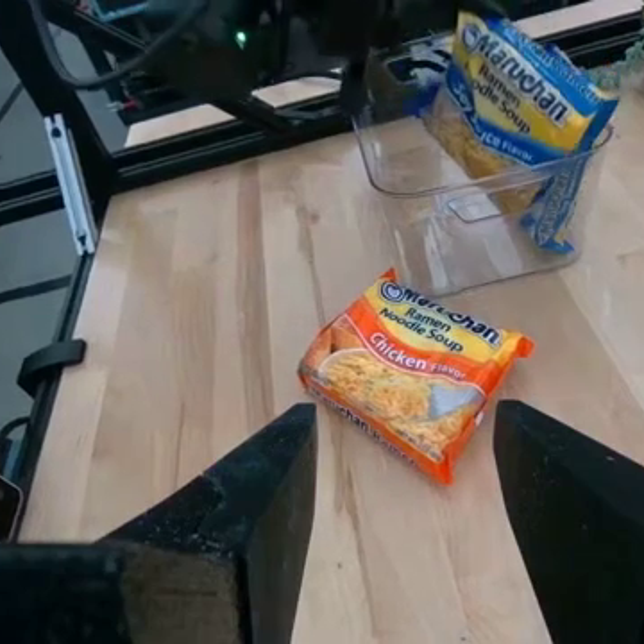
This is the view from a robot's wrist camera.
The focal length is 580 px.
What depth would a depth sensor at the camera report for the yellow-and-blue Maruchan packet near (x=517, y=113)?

15.7 inches

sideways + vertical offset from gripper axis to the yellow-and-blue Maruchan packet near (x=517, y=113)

right by 4.2 inches; up by 2.0 inches

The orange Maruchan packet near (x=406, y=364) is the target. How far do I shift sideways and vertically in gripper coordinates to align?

right by 1.1 inches; down by 4.0 inches

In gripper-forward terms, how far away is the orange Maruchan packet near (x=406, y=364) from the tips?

9.9 inches

